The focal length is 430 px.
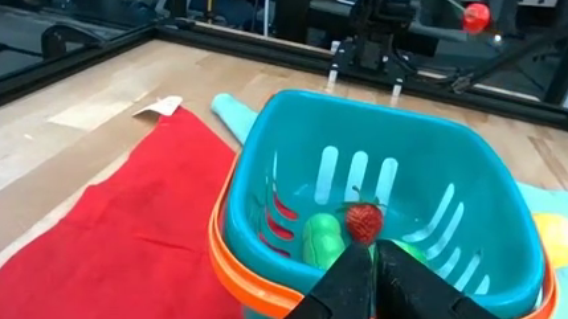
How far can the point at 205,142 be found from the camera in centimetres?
43.0

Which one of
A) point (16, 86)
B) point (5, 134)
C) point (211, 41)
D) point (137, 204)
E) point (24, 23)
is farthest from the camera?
point (24, 23)

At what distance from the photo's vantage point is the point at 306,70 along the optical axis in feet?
2.362

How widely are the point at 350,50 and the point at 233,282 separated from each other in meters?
0.590

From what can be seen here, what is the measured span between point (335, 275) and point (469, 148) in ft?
0.850

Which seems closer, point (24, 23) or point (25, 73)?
point (25, 73)

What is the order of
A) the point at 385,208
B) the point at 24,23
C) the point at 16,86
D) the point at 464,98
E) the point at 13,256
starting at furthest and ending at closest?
the point at 24,23 → the point at 464,98 → the point at 16,86 → the point at 385,208 → the point at 13,256

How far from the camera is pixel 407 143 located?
35.6cm

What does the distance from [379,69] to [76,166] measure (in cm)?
48.4

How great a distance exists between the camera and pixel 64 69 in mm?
539

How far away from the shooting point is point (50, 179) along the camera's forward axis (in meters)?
0.352

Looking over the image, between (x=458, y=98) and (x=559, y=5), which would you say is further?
(x=458, y=98)

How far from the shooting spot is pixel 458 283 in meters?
0.267

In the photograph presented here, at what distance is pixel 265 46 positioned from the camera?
759 millimetres

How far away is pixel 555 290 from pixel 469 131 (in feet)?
0.512

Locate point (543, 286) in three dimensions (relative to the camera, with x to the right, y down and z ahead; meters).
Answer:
(0.123, 0.060, 0.188)

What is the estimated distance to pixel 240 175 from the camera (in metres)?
0.215

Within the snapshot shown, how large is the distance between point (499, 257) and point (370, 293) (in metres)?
0.184

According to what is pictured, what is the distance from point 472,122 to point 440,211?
35.4 centimetres

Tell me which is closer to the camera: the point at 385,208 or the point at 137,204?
the point at 137,204

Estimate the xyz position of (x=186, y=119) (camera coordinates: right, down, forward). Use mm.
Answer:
(-101, -41, 463)

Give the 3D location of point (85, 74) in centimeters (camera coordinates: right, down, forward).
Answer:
(-23.9, -10.2, 55.2)

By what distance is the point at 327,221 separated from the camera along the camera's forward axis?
30.3cm
